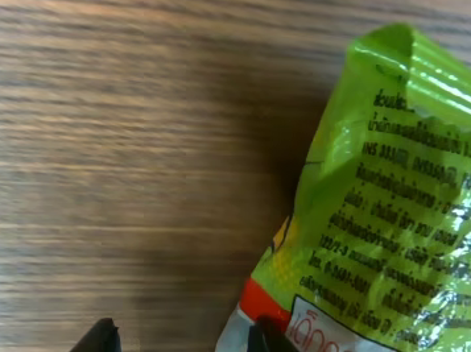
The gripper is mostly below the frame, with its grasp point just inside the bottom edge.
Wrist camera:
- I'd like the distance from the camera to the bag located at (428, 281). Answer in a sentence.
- Looking through the camera, the bag located at (428, 281) is about 7.7 centimeters away.
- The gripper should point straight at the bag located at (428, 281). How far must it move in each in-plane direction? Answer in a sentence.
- To aim the arm at the bag located at (428, 281), jog it 4.5 centimeters to the right and 2.3 centimeters up.
